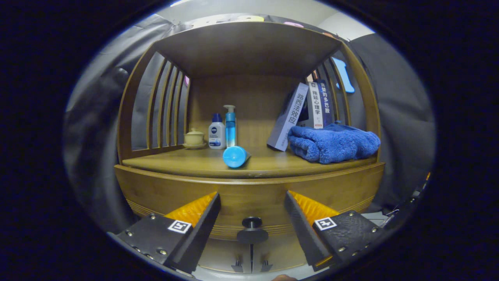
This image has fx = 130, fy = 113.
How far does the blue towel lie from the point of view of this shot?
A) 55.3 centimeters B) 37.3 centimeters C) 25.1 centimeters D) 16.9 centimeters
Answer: D)
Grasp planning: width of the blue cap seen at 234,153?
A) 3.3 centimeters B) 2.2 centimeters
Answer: A)
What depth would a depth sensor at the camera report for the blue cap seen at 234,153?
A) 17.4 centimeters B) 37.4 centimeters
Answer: A)
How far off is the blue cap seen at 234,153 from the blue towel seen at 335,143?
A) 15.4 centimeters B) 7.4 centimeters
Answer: A)
